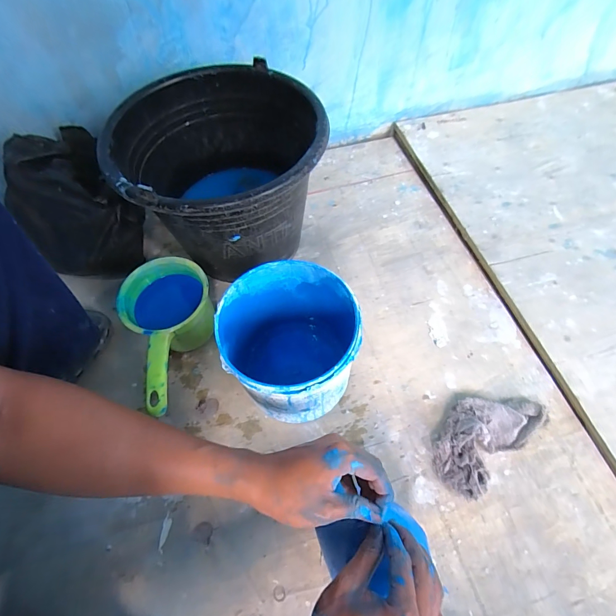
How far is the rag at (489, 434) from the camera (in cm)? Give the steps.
Opposite edges: (524, 397), (446, 487)
True size ≈ 17.8 cm
Apparent size = √((524 − 446)² + (487 − 397)²) = 119 px
Focal length ≈ 340 px
Depth = focal length × true size ÷ apparent size = 340 × 17.8 ÷ 119 = 50.9 cm
